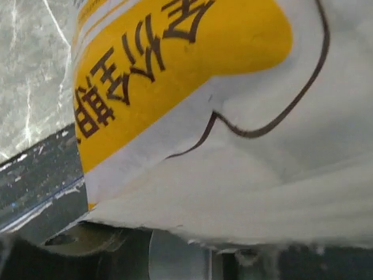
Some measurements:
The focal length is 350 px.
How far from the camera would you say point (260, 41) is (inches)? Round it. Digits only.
3
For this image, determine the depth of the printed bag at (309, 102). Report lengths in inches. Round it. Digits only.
3
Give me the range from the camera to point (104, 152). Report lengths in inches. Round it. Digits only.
4
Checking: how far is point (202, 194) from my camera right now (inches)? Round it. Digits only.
3
